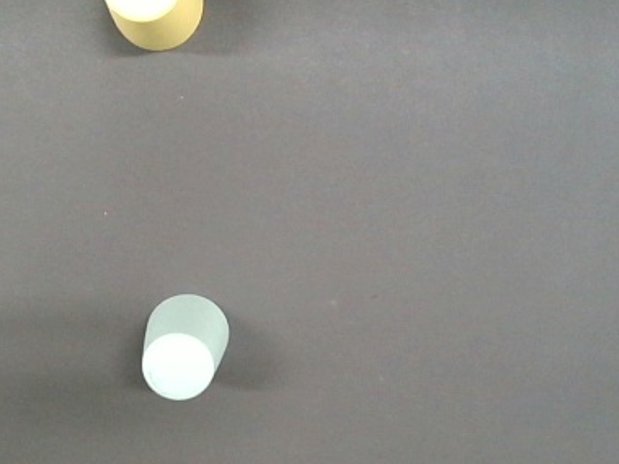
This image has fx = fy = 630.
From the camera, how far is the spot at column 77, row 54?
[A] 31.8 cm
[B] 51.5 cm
B

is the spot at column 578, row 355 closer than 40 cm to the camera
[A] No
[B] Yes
A

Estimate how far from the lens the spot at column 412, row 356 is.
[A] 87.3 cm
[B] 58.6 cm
B

